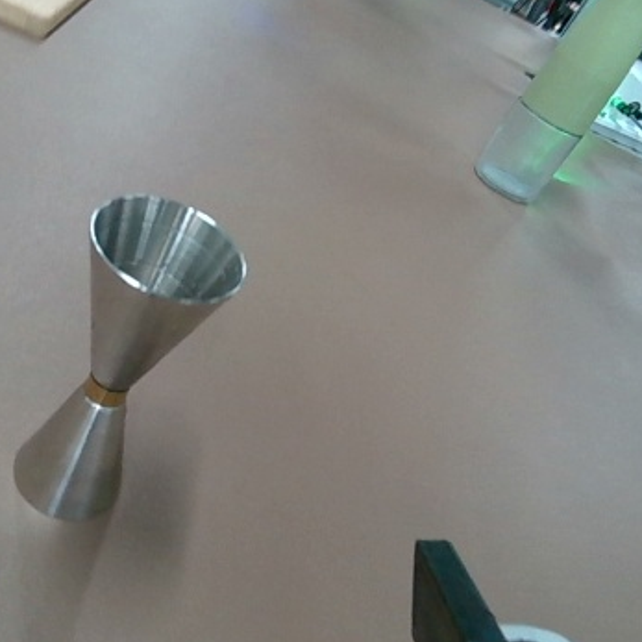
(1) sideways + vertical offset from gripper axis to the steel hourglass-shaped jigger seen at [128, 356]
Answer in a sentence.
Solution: The alignment correction needed for the steel hourglass-shaped jigger seen at [128, 356] in the gripper frame is 2.7 cm to the left and 3.5 cm up.
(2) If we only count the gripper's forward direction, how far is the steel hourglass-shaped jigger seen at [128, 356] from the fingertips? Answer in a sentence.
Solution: The forward offset of the steel hourglass-shaped jigger seen at [128, 356] from the gripper's fingertips along the approach axis is 5.6 cm.
